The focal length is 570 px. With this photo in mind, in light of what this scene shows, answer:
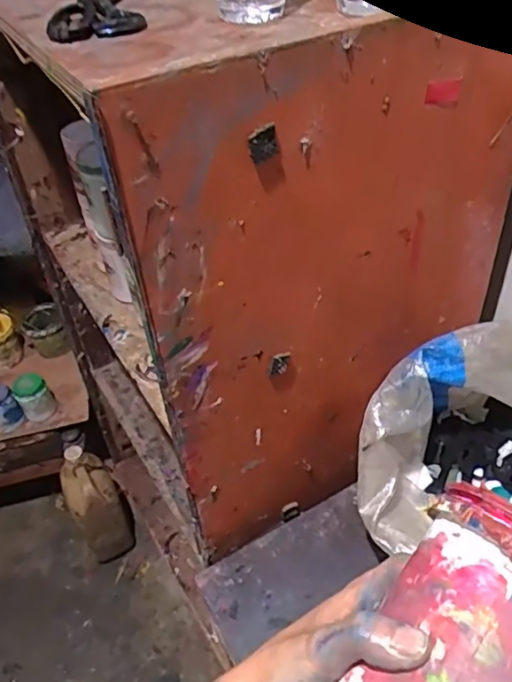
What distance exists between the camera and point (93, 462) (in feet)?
5.183

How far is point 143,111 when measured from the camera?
41.2 cm

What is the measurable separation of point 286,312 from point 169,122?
252mm

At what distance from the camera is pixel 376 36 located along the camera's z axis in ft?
1.590

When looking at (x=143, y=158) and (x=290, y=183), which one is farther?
(x=290, y=183)

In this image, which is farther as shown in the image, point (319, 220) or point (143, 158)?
point (319, 220)

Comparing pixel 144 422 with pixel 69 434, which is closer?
pixel 144 422

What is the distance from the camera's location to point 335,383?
75.1 cm

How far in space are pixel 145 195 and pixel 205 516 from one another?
0.475m

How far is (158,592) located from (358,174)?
1.373 meters

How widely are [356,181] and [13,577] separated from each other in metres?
1.617

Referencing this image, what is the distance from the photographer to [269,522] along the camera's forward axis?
0.862 meters

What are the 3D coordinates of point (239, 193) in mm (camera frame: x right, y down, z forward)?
(-14, -130, 500)

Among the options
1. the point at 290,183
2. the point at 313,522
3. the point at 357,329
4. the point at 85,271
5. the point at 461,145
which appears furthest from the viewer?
the point at 85,271

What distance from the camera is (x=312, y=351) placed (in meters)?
0.685

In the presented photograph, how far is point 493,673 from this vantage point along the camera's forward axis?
241mm

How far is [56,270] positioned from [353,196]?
0.918 m

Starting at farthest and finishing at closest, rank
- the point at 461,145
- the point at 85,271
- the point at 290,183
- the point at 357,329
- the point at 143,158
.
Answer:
the point at 85,271 > the point at 357,329 > the point at 461,145 > the point at 290,183 > the point at 143,158

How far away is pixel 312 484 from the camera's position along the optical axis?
87.0 cm

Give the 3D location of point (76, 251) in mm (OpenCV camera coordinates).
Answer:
(-382, -190, 1213)

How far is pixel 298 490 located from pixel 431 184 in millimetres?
482

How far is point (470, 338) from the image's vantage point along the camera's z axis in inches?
26.68

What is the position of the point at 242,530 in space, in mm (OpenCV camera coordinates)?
(-20, 282, 845)
